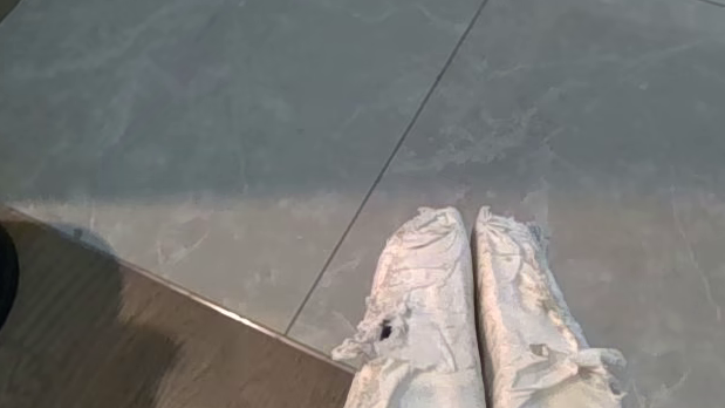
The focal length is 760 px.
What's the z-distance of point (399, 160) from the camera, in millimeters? 873 millimeters
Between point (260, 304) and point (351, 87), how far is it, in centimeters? 29.7 centimeters
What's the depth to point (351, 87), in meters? 0.936 meters
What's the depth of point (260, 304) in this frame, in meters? 0.799 meters
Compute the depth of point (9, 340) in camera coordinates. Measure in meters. 0.816 meters
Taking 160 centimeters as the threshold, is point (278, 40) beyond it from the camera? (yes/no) No
